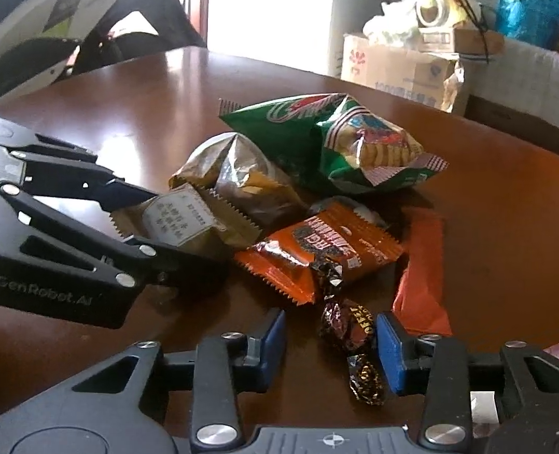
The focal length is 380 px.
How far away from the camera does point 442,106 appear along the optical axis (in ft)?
3.926

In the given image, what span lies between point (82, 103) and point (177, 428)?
0.461 metres

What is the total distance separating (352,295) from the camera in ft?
0.629

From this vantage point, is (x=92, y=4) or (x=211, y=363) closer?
(x=211, y=363)

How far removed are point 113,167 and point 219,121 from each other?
0.124 meters

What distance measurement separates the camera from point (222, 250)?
20.1 centimetres

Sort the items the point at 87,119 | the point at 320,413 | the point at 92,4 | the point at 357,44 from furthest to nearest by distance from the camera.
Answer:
the point at 357,44 > the point at 92,4 > the point at 87,119 > the point at 320,413

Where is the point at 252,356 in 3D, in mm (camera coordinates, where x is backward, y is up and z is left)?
(-101, -35, 8)

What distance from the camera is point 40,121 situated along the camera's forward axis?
406mm

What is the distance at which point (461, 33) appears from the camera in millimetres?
1142

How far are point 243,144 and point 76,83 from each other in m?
0.472

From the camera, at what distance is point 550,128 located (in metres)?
1.328

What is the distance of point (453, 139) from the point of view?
0.373 meters

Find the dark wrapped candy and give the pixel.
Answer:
[348,325]

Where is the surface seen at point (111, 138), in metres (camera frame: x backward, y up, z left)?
(-0.353, 0.086, 0.169)

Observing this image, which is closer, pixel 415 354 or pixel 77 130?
pixel 415 354

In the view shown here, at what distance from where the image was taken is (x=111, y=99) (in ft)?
1.483

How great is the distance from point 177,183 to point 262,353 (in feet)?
0.525
